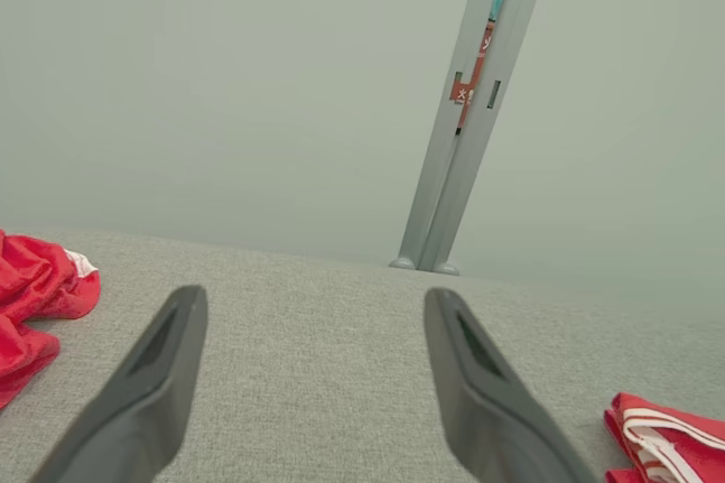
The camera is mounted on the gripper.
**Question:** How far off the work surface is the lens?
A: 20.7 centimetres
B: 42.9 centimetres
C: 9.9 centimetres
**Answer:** A

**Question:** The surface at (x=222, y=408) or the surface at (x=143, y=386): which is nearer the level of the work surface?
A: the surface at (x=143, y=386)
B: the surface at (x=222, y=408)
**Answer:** B

